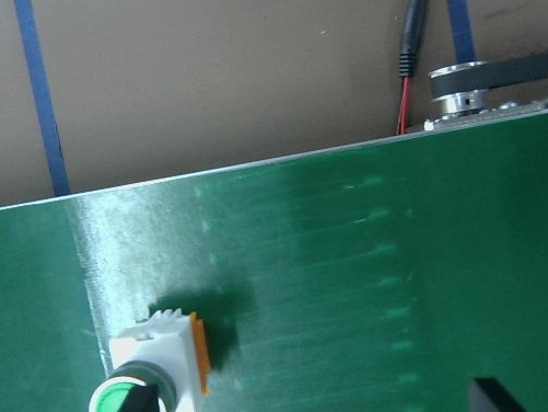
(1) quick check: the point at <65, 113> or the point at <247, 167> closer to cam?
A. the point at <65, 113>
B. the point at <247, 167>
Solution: B.
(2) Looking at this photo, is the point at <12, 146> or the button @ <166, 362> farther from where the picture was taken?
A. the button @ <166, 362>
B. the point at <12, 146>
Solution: B.
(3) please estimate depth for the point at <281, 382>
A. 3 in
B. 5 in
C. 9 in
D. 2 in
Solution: C.
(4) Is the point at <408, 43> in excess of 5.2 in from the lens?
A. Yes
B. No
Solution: A.
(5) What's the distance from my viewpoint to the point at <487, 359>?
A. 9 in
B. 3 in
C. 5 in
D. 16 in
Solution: A.
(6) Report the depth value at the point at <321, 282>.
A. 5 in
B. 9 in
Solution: B.
